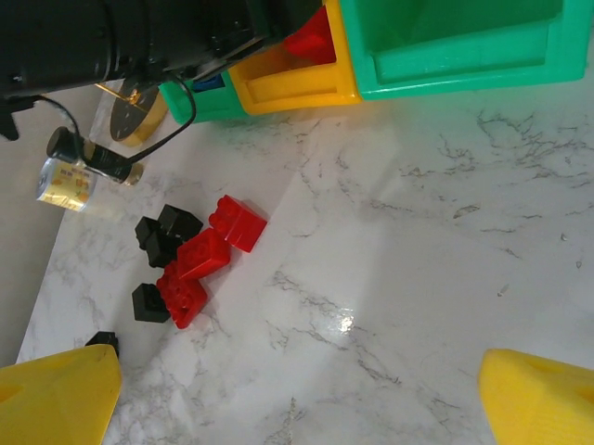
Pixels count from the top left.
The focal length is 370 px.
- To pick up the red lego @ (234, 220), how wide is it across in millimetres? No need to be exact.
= 34
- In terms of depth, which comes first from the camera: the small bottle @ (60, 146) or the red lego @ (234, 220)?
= red lego
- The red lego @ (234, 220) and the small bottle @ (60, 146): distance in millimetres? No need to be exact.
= 266
